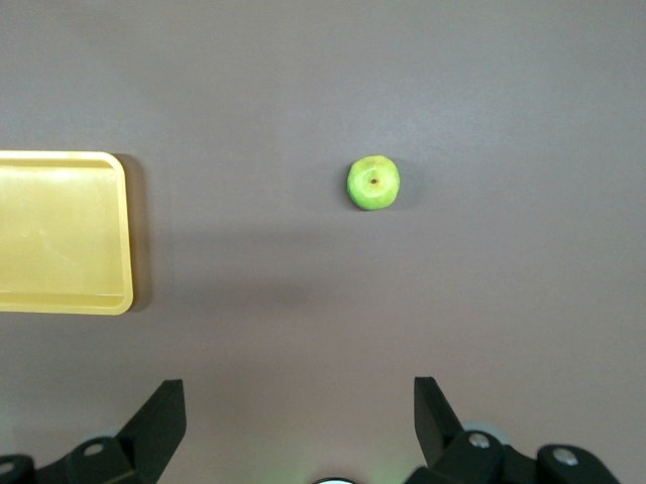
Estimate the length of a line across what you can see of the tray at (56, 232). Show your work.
Real span ≈ 26.3 cm
Edge pixels: (66, 152), (66, 313)
Span in pixels = 313 - 152 = 161 px
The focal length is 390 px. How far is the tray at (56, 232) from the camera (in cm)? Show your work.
Distance from the camera = focal length · real span / span in pixels = 390 · 26.3 / 161 = 63.7 cm
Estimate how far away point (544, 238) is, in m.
0.60
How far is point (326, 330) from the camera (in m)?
0.65
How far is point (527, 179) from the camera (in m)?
0.59
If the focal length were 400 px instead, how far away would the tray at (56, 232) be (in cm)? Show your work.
Distance from the camera = focal length · real span / span in pixels = 400 · 26.3 / 161 = 65.3 cm
